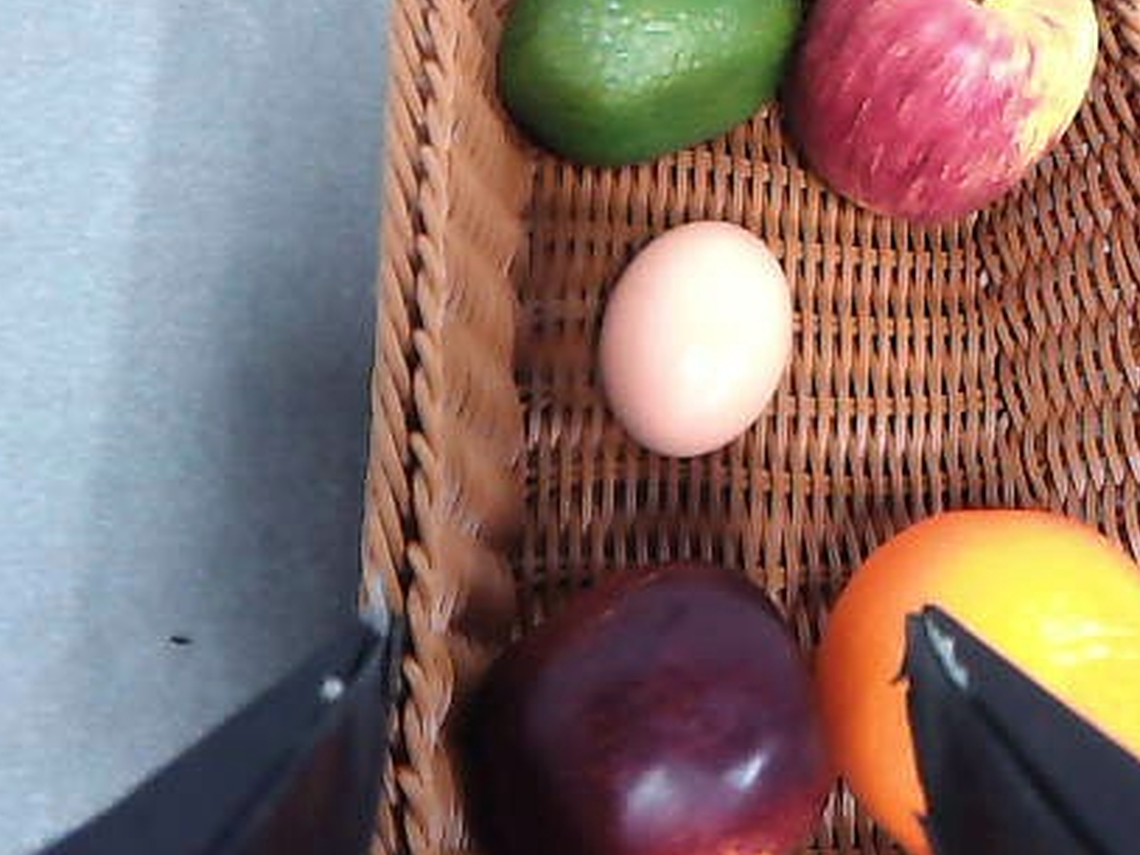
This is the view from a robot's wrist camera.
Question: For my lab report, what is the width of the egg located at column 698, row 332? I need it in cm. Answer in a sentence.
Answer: The estimated width of the egg located at column 698, row 332 is 4.4 cm.

